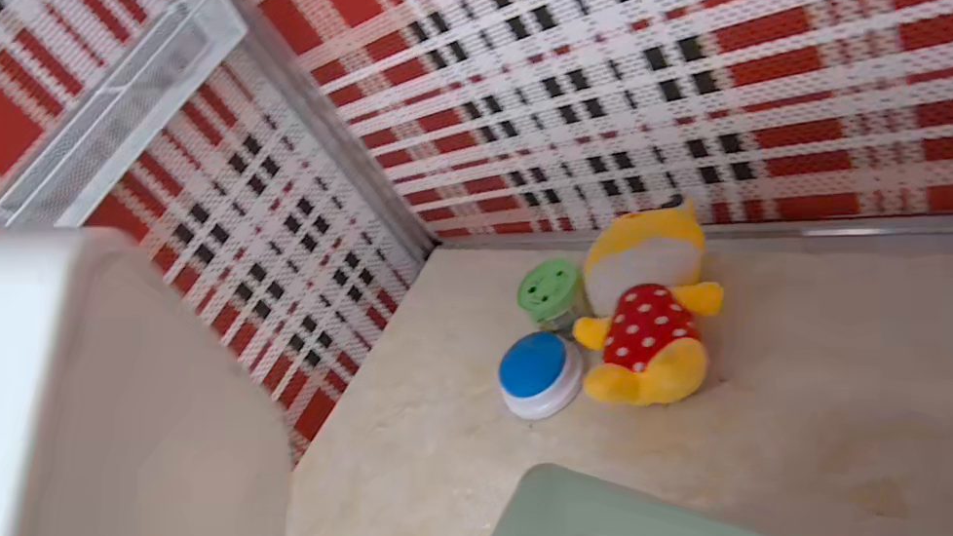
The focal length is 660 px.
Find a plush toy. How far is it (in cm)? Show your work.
Location: (644, 283)
Endpoints: (634, 404), (664, 207)
Span in pixels = √((664 - 634)² + (404 - 207)²) = 199 px
True span ≈ 16.9 cm
Depth = focal length · true span / span in pixels = 660 · 16.9 / 199 = 56.1 cm
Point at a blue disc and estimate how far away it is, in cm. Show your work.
Location: (533, 360)
Endpoints: (502, 386), (563, 342)
Span in pixels = √((563 - 502)² + (386 - 342)²) = 75 px
True span ≈ 7.2 cm
Depth = focal length · true span / span in pixels = 660 · 7.2 / 75 = 63.4 cm
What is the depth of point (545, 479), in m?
0.345
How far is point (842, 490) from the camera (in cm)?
43.9
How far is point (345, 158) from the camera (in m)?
0.906
